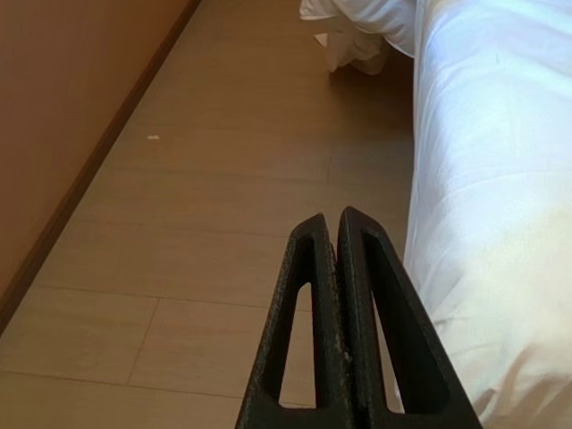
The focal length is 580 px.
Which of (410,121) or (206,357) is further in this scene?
(410,121)

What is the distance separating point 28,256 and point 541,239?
3.332ft

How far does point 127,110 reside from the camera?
1604mm

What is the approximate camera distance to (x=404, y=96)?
5.555 feet

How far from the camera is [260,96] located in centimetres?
170.9

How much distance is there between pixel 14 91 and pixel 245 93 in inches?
29.38

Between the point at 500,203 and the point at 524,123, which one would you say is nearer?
the point at 500,203

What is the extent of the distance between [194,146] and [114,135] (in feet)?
0.697

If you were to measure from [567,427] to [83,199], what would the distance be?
3.934 ft

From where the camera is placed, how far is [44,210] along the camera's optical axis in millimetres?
1202

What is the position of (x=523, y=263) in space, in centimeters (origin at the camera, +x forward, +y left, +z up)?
(39.2, -16.1, -3.3)

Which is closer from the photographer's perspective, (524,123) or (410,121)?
(524,123)

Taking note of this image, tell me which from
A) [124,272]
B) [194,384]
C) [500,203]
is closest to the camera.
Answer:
[500,203]

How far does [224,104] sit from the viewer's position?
1.675 meters

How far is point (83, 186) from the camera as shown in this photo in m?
1.367

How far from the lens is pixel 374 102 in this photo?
167.2 cm

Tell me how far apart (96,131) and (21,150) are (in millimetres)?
327

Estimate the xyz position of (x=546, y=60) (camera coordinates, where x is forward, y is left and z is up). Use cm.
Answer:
(57.3, -25.2, 14.9)

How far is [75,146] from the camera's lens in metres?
1.331

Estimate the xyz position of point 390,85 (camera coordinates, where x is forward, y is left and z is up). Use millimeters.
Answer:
(1740, -306, 378)

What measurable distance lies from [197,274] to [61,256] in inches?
11.70

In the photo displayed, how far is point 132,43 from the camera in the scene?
5.326ft

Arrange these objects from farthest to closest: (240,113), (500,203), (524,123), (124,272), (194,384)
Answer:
1. (240,113)
2. (124,272)
3. (194,384)
4. (524,123)
5. (500,203)
